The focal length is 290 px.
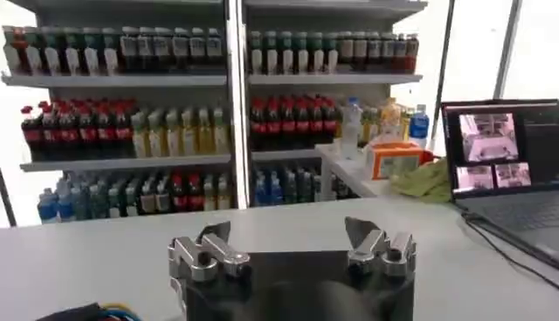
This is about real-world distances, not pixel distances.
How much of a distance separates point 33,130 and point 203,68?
76.4 centimetres

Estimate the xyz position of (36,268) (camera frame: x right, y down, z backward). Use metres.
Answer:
(-0.397, 0.165, -0.461)

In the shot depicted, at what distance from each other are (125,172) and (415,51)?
5.304ft

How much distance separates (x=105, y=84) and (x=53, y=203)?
59.6 centimetres

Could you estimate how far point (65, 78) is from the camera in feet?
3.869

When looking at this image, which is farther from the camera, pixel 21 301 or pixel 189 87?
pixel 189 87

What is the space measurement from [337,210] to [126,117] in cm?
107.9

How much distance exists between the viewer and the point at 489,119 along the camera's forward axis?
0.726m

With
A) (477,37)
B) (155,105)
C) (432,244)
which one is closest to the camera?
(432,244)

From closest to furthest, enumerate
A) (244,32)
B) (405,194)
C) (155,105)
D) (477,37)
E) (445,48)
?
(405,194) < (244,32) < (445,48) < (155,105) < (477,37)

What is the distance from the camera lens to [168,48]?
1256 millimetres

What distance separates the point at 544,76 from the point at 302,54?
6.331 feet

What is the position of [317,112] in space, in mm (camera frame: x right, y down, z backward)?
(168, -262, -1411)

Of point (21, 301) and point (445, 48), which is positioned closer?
point (21, 301)

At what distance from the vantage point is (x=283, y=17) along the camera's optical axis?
1550mm

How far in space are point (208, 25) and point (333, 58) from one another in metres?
0.701

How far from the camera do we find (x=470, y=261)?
0.482 m

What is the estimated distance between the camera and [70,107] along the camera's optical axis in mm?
1302

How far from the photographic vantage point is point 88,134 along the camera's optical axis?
1.250 m

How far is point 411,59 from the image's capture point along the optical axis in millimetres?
1449

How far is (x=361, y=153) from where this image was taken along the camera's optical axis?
3.790 feet

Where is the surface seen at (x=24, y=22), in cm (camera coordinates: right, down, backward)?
(-138.7, -77.1, -154.3)
